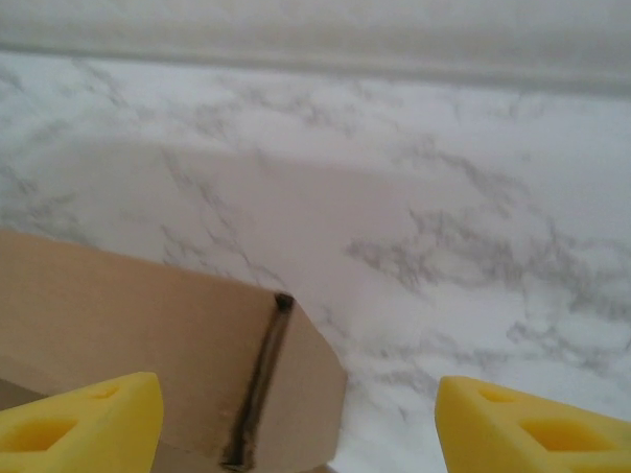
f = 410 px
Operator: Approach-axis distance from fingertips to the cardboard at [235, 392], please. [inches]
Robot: Approx. 1.0 inches
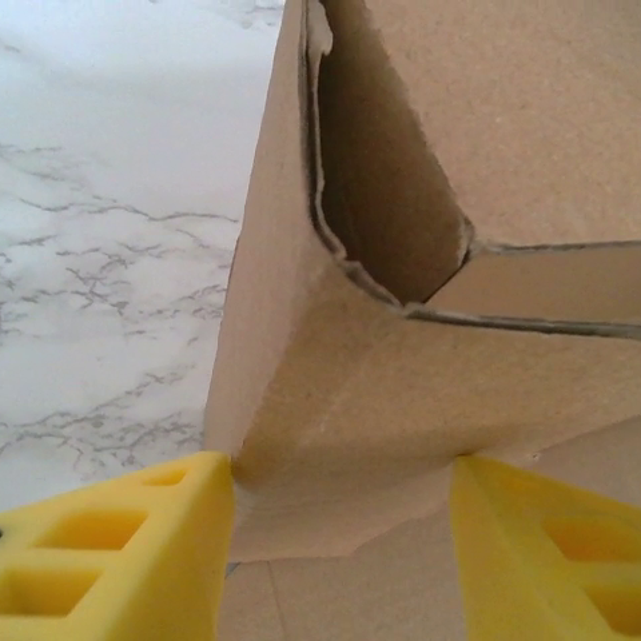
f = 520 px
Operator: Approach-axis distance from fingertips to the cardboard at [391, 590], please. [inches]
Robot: Approx. 1.7 inches
